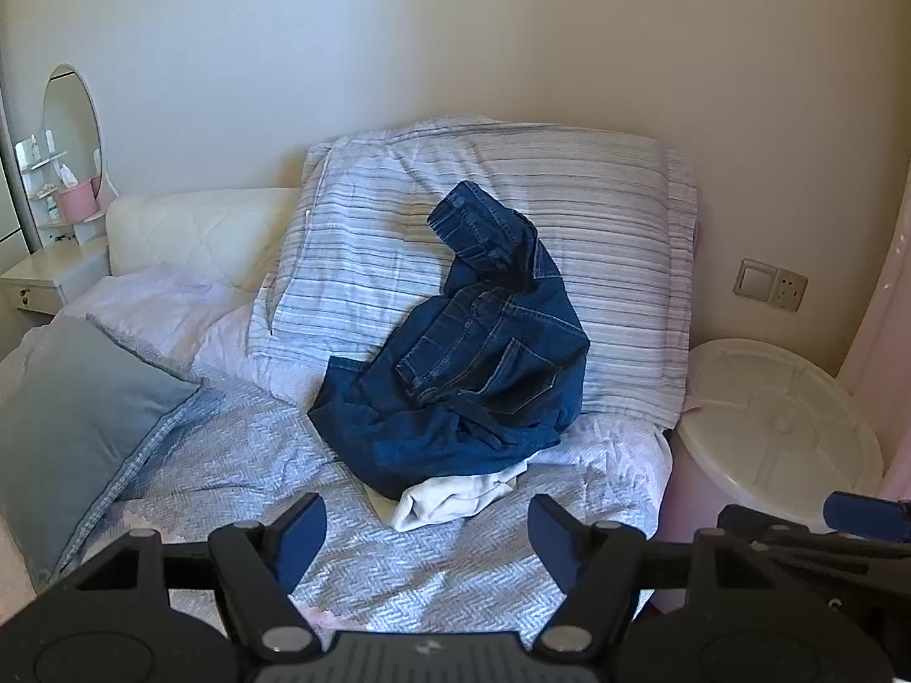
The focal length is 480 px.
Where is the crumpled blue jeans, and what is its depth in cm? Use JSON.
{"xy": [462, 369], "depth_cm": 69.5}
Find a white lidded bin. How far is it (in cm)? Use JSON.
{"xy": [776, 421], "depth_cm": 72.1}
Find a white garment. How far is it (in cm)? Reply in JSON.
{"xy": [456, 497], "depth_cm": 59.1}
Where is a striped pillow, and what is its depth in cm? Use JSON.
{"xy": [597, 222], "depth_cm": 68.8}
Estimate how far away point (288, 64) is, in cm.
86.6
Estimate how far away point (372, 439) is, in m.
0.64
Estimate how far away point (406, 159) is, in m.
0.80
